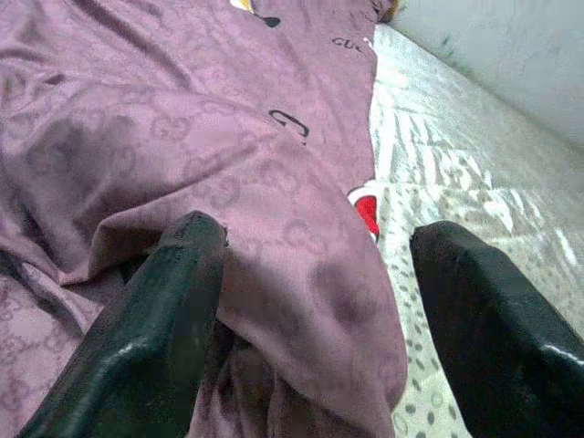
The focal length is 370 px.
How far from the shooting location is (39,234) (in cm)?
16.8

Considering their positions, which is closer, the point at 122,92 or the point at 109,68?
the point at 122,92

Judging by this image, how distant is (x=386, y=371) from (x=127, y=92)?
15.9cm

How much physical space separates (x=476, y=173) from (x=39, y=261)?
606 mm

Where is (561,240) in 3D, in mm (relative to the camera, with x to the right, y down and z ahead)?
(416, 37, 573)

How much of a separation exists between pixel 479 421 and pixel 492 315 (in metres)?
0.02

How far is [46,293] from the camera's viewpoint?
0.16 metres

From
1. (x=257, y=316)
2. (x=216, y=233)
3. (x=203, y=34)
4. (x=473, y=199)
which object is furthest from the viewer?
(x=473, y=199)

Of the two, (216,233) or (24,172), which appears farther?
(24,172)

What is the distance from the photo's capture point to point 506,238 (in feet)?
1.56

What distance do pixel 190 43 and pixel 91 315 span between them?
1.019ft

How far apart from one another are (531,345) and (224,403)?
13.2cm

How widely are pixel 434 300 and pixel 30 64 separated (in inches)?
10.59

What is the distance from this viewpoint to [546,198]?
27.63 inches

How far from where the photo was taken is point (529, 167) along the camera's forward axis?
80.9 cm

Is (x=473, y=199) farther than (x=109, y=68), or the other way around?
(x=473, y=199)

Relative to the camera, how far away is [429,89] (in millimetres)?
864

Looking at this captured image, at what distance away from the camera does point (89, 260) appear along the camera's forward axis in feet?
0.54

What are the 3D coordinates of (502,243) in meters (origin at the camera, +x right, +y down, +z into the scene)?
(0.261, 0.033, 0.461)

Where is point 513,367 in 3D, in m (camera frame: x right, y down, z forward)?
(0.036, 0.024, 0.060)

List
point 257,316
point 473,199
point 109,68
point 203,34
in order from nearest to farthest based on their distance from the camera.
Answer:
point 257,316 < point 109,68 < point 203,34 < point 473,199

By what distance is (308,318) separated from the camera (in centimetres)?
12.0

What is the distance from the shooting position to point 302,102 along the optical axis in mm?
400
